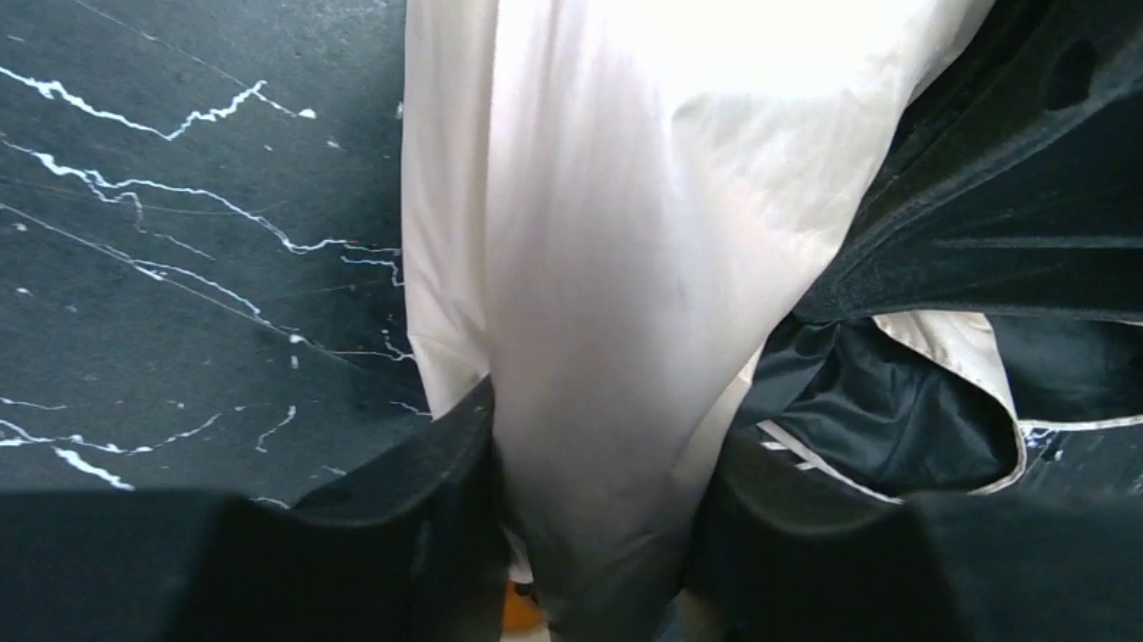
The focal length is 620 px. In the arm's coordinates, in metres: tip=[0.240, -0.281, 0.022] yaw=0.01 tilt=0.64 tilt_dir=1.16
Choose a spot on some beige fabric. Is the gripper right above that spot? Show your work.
Beige fabric: at (656, 96)
Spot straight below the gripper: (578, 363)
Offset right in the image ≈ -0.008 m (measured in the arm's xy plane; from this camera angle, the point appears right of the landing spot)
Offset up in the image ≈ 0.063 m
Image right, in the arm's axes = (cos(yaw), sin(yaw)) = (cos(0.01), sin(0.01)) = (1.000, 0.010)
Image up, in the arm's axes = (-sin(yaw), cos(yaw)) = (-0.010, 1.000)
Move = offset right × image right + offset up × image up = -0.008 × (1.000, 0.010) + 0.063 × (-0.010, 1.000) = (-0.009, 0.063) m
New position = tip + move = (0.240, -0.281) + (-0.009, 0.063) = (0.231, -0.218) m
Distance to move = √((-0.009)² + 0.063²) = 0.064 m
Lined up (within 0.02 m)? 0.064 ≥ 0.02, so no
